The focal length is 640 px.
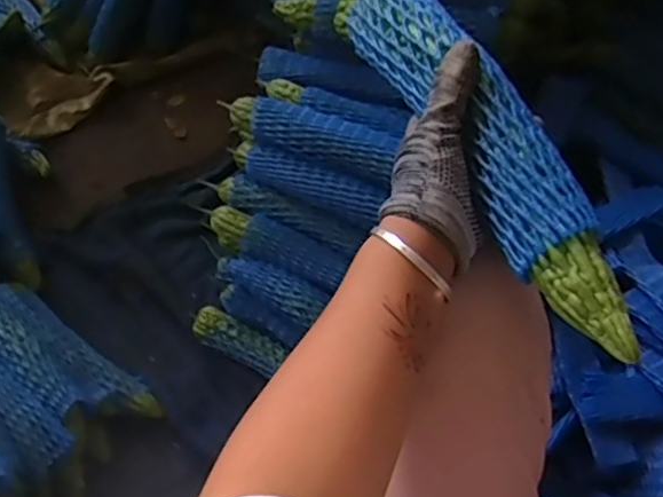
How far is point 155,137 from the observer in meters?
1.059

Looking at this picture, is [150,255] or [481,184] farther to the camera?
[150,255]

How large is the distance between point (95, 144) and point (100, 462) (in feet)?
1.766

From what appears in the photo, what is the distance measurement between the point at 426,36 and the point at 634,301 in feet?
1.576

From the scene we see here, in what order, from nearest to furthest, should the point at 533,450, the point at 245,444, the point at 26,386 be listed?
the point at 245,444
the point at 533,450
the point at 26,386

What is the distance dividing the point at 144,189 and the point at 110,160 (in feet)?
0.332

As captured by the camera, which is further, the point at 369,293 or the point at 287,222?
the point at 287,222

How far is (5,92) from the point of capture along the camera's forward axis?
43.00 inches

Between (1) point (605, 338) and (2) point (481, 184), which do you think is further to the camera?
(2) point (481, 184)

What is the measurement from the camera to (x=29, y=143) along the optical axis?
39.85 inches

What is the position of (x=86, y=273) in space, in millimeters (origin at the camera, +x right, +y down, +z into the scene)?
(-349, 37, 900)

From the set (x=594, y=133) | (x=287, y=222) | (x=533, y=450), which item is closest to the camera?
(x=533, y=450)

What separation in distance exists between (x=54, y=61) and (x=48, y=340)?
55.8 cm

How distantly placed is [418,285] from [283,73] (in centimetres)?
56.3

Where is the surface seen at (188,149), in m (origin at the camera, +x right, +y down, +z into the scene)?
(-0.226, -0.152, 1.026)

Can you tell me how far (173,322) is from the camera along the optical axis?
85.4cm

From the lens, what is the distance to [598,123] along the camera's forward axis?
898 mm

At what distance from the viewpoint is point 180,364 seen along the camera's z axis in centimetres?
83.0

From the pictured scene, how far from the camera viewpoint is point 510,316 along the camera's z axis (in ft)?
1.392

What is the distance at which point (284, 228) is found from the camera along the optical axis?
810 millimetres

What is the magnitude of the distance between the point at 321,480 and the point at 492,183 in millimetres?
206

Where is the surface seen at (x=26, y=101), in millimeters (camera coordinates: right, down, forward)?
(-511, -242, 1091)

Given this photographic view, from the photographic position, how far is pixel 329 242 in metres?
0.795
